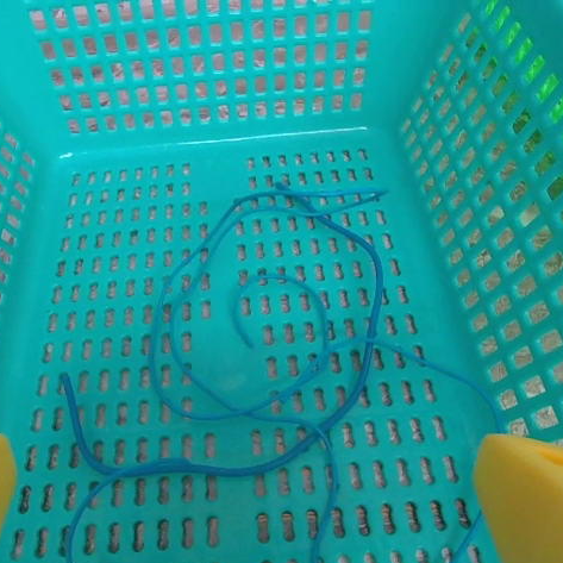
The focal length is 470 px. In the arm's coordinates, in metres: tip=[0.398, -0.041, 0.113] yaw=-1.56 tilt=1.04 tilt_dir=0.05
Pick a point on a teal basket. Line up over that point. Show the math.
Teal basket: at (45, 149)
Going straight down, the gripper lands at: (258, 521)
Gap right in the picture ≈ -0.115 m
Gap up in the picture ≈ 0.186 m
Picture right, in the arm's axes = (cos(yaw), sin(yaw)) = (cos(-1.56), sin(-1.56)) = (0.011, -1.000)
Picture up, in the arm's axes = (-sin(yaw), cos(yaw)) = (1.000, 0.011)
Move = gap right * picture right + gap up * picture up = -0.115 * (0.011, -1.000) + 0.186 * (1.000, 0.011) = (0.185, 0.117) m
Goal = tip + move = (0.398, -0.041) + (0.185, 0.117) = (0.583, 0.076) m
Distance to move = sqrt(0.185^2 + 0.117^2) = 0.219 m
Lined up before moving (within 0.02 m)? 0.219 >= 0.02, so no
